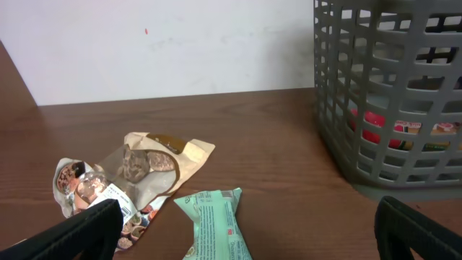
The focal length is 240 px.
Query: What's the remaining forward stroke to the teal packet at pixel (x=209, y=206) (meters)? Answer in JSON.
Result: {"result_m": 0.118}
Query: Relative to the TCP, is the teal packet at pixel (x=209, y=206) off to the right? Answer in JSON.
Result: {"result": false}
